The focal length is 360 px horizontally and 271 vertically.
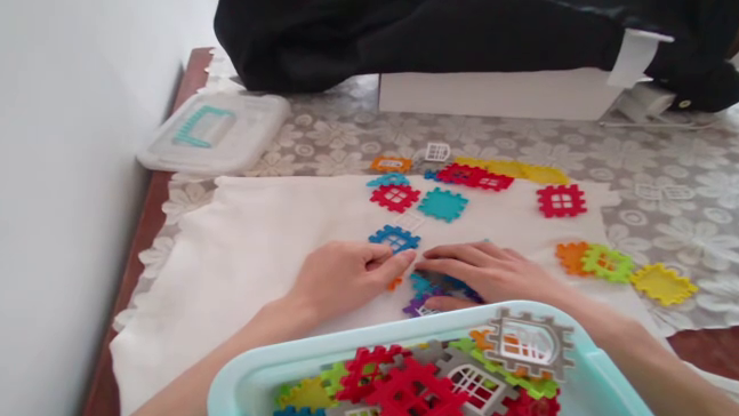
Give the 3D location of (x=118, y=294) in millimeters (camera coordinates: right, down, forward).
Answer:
(-278, 126, 363)

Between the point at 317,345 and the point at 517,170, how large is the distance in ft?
1.42

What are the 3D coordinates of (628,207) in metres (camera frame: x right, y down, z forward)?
(0.323, 0.004, 0.492)

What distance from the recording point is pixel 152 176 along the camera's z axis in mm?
513

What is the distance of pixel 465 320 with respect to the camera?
23.4 cm

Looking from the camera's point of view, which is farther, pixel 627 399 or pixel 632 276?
pixel 632 276

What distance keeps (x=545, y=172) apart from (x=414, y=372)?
0.42 metres

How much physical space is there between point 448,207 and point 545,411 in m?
0.31

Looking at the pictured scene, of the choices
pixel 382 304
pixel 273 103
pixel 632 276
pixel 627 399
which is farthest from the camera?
pixel 273 103

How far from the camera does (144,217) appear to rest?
0.46 m

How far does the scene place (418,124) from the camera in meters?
0.62

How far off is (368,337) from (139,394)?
243 millimetres

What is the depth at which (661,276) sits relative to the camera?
411mm

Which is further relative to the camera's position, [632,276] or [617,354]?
[632,276]

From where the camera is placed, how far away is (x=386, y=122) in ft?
2.05

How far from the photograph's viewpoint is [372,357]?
0.727 feet

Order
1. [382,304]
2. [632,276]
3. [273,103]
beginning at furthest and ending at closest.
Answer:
[273,103], [632,276], [382,304]

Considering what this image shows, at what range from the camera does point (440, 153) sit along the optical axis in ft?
1.76

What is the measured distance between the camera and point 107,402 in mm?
273

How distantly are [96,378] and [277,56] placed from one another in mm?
623

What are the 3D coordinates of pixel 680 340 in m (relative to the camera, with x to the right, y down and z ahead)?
(0.308, 0.176, 0.361)

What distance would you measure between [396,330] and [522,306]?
87 mm
